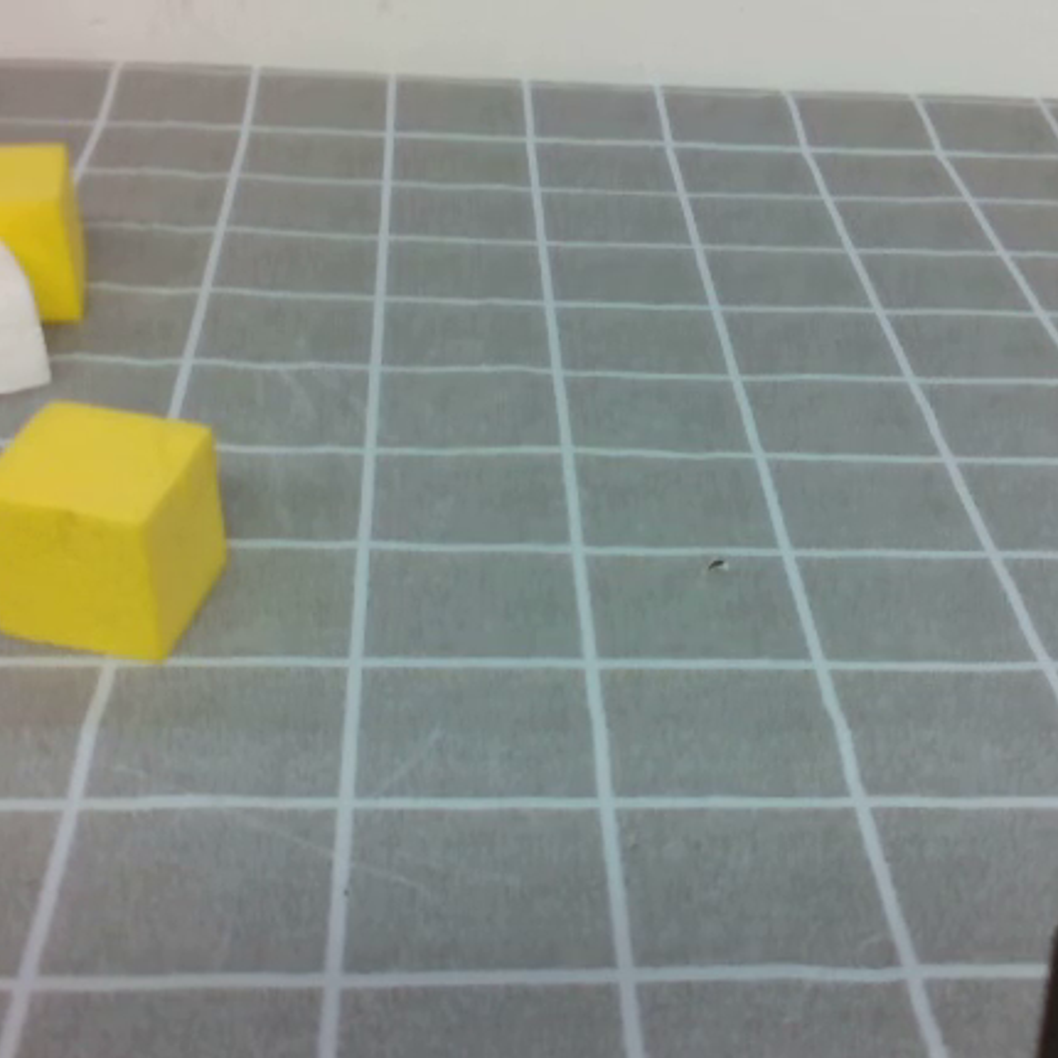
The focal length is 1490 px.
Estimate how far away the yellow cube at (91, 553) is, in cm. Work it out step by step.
Real size ≈ 4.9 cm
Edges: (76, 648), (116, 411)
Size in pixels = √((116 - 76)² + (648 - 411)²) = 240 px
Depth = focal length × real size / size in pixels = 1490 × 4.9 / 240 = 30.4 cm
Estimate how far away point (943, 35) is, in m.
0.564
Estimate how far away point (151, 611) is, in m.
0.294
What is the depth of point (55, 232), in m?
0.388
